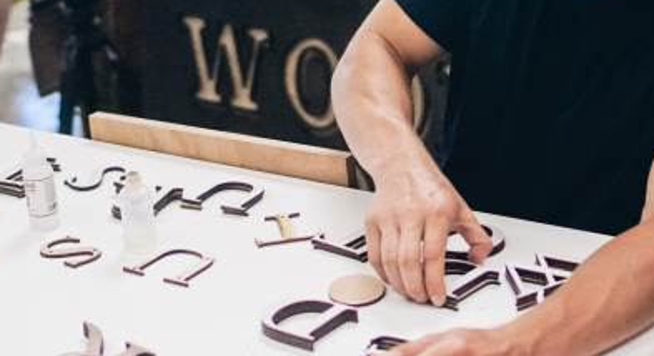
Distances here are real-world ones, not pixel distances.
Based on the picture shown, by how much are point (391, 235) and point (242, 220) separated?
0.94 feet

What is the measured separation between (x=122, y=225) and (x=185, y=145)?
0.25 m

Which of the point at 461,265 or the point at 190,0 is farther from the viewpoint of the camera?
the point at 190,0

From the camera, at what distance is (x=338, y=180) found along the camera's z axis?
1.57 m

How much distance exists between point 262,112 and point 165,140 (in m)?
1.12

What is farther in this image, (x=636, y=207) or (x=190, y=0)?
(x=190, y=0)

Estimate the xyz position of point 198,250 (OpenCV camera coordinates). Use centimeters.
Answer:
(-17, 10, 141)

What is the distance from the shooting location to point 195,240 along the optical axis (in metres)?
1.45

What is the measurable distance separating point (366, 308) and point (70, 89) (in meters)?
2.22

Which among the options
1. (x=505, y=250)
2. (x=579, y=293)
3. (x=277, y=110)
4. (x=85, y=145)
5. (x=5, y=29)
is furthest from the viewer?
(x=5, y=29)

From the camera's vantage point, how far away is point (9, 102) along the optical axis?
3.54 meters

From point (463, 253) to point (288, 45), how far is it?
1443 mm

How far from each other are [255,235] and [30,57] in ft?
6.95

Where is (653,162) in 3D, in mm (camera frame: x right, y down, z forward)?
(433, -21, 1399)

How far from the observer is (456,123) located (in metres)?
1.73

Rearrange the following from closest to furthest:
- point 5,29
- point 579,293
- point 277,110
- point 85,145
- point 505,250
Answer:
point 579,293
point 505,250
point 85,145
point 277,110
point 5,29

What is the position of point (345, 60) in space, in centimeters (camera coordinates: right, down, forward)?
(3, -19, 171)

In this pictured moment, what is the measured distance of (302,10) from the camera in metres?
2.65

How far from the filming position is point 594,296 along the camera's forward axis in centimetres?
114

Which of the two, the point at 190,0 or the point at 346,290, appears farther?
the point at 190,0

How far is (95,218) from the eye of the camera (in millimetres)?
1521

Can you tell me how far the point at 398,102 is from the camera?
1590 mm

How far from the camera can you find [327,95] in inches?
107
